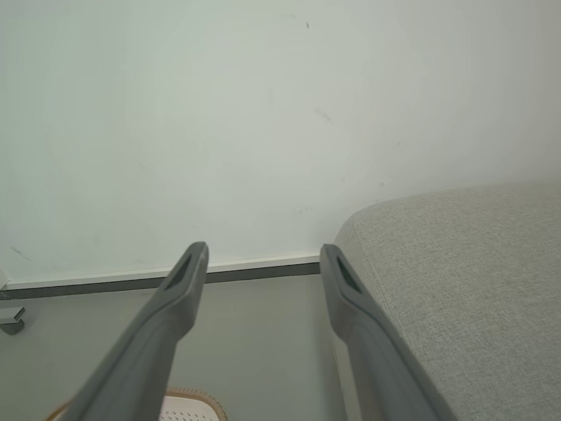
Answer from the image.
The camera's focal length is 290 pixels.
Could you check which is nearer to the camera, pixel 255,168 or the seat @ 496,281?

the seat @ 496,281

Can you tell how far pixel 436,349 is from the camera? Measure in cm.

around 22.9 centimeters

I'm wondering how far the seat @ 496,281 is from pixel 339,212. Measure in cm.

around 47.5 centimeters

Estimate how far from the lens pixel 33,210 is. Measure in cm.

around 71.7 centimeters

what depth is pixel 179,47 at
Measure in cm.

around 55.9 centimeters

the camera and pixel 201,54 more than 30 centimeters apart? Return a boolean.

true

